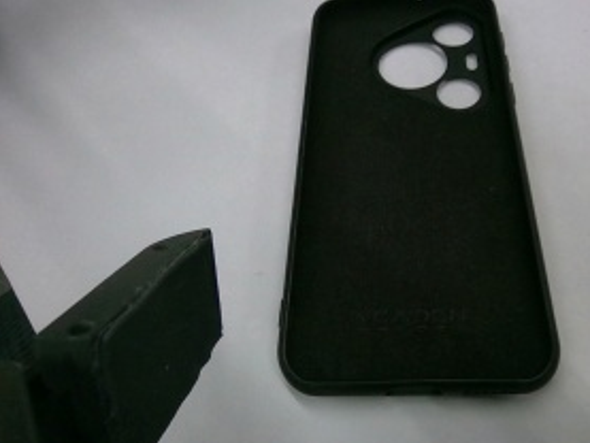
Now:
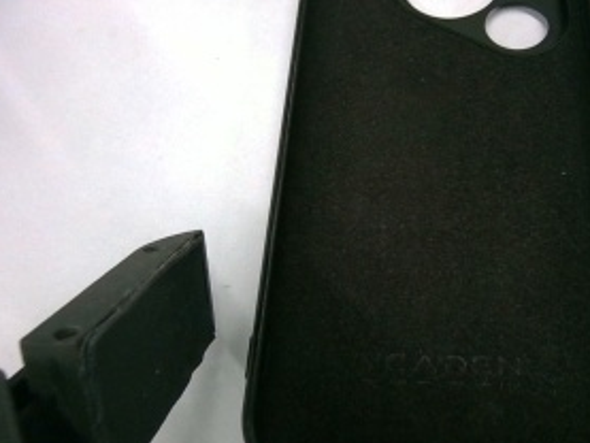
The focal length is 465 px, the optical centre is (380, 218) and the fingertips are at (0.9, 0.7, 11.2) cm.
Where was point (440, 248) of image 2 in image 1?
[409, 240]
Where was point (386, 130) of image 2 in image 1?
[369, 165]
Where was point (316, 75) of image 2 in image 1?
[320, 129]
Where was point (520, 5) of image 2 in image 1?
[462, 78]
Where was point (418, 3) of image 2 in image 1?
[390, 78]
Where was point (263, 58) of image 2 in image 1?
[280, 118]
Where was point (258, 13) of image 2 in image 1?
[275, 86]
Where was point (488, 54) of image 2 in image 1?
[439, 112]
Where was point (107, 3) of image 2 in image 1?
[159, 70]
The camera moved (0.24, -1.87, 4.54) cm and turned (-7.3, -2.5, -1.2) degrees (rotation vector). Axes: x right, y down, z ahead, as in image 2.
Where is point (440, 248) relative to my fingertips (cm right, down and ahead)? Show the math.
In image 1: (409, 240)
Lens distortion: small
With the camera's turn undone = (409, 240) rotated by (7.3, 2.5, 1.2) degrees = (430, 181)
Parallax in y = 181 - 248 = -67 px
Pixels from centre = 181 - 218 = -37 px
Depth = (focal length × move down - pixels from centre × move ahead) / parallax = (465 × (-1.87) - (-37) × 4.54) / (-67) = (-869.55 - (-167.98)) / (-67) = -701.57 / (-67) = 10.5 cm
Right of the camera = (x - centre x) × depth / focal length = (440 - 380) × 10.5 / 465 = 1.4 cm
Down from the camera = (y - centre y) × depth / focal length = (248 - 218) × 10.5 / 465 = 0.7 cm
From the fingertips = (right, down, depth) - fingertips = (1.4, 0.7, 10.5) - (0.9, 0.7, 11.2) = (0.5, 0.0, -0.7) cm
If I closed now, would that point be between the fingertips? yes
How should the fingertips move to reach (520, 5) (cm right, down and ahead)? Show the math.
In image 1: (462, 78)
Lens distortion: small
With the camera's turn undone = (462, 78) rotated by (7.3, 2.5, 1.2) degrees = (491, 11)
Parallax in x = 491 - 520 = -29 px
Pixels from centre = 491 - 380 = 111 px
Depth = (focal length × move right - pixels from centre × move ahead) / parallax = (465 × 0.24 - 111 × 4.54) / (-29) = (111.6 - 503.94) / (-29) = -392.34 / (-29) = 13.5 cm
Right of the camera = (x - centre x) × depth / focal length = (520 - 380) × 13.5 / 465 = 4.1 cm
Down from the camera = (y - centre y) × depth / focal length = (5 - 218) × 13.5 / 465 = -6.2 cm
From the fingertips = (right, down, depth) - fingertips = (4.1, -6.2, 13.5) - (0.9, 0.7, 11.2) = (3.2, -6.9, 2.3) cm
If I closed now, would that point be between the fingertips? no
